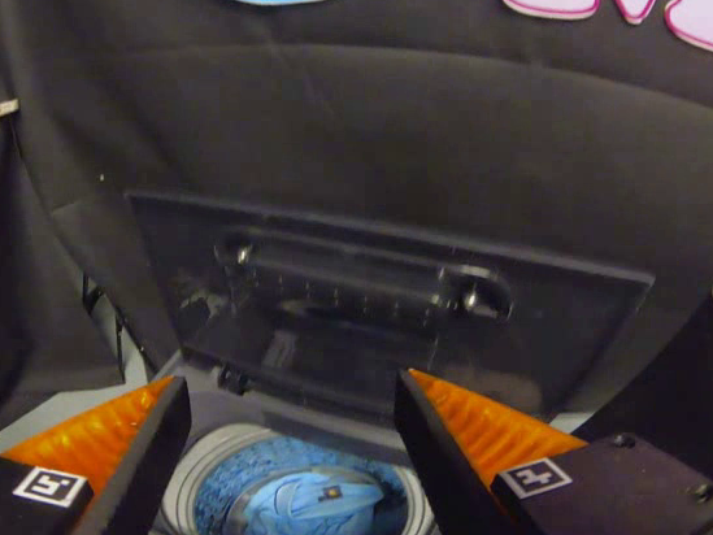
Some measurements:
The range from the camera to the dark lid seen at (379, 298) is 0.25 meters.
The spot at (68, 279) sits 0.90 meters from the camera.
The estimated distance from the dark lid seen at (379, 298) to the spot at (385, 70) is 0.37 meters.
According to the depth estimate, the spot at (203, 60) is 0.52 meters from the camera.
